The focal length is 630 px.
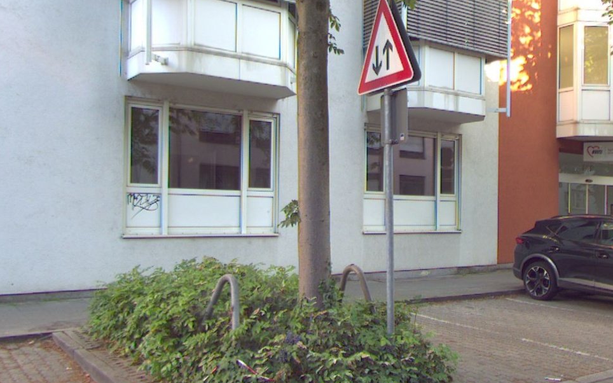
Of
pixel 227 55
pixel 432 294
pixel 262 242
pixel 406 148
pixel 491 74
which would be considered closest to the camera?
pixel 227 55

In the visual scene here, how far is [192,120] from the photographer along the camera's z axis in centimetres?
1488

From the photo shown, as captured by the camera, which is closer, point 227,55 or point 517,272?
point 227,55

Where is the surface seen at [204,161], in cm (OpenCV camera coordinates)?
(-226, -63, 1426)

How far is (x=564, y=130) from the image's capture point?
1591 centimetres

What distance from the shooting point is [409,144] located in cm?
1662

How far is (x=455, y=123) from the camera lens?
1392 cm

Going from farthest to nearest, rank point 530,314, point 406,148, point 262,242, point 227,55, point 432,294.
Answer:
point 406,148 > point 262,242 > point 432,294 > point 227,55 > point 530,314

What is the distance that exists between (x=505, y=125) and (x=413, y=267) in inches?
180

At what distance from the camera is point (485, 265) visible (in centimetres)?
1455

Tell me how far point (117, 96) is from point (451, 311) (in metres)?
6.00

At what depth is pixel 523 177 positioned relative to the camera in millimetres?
15614

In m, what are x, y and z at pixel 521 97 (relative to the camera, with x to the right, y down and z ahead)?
(5.46, -2.29, 15.56)

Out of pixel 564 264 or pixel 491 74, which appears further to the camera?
pixel 491 74

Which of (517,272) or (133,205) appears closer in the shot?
(133,205)

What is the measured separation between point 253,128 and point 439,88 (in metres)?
4.31

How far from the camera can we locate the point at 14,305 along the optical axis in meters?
8.70

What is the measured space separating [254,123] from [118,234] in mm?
4970

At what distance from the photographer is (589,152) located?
16.7m

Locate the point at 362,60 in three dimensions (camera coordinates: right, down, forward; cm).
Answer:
(48, -106, 527)

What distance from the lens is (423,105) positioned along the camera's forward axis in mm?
12274

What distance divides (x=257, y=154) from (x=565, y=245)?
22.5 ft

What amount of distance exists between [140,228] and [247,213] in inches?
74.9
